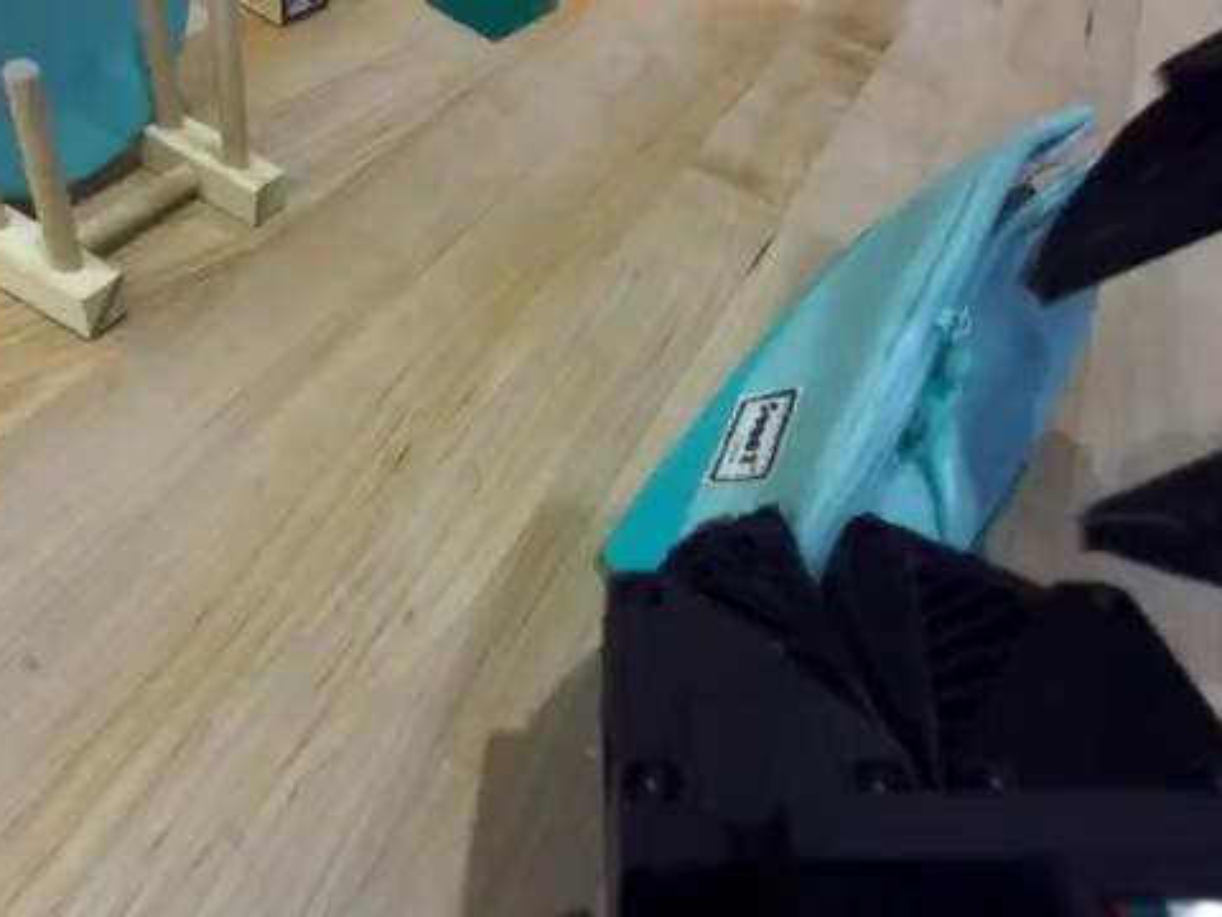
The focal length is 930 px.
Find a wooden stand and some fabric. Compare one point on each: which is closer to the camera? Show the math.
Wooden stand: at (31, 255), depth: about 24.7 cm
Fabric: at (882, 408), depth: about 19.9 cm
Compare the depths: 19.9 < 24.7
Closer to the camera: fabric
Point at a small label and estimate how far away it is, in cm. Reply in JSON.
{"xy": [744, 459], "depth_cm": 22.5}
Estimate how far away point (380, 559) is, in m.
0.240
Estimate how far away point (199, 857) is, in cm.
18.9
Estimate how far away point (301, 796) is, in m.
0.201
